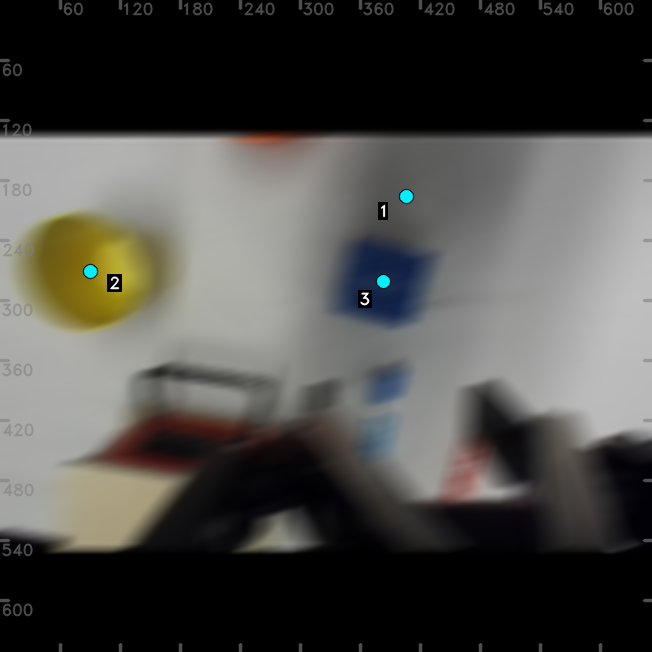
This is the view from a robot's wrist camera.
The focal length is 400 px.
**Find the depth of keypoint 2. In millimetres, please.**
323 mm

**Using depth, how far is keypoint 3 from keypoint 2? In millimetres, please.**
234 mm

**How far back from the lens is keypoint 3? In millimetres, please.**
285 mm

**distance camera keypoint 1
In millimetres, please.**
324 mm

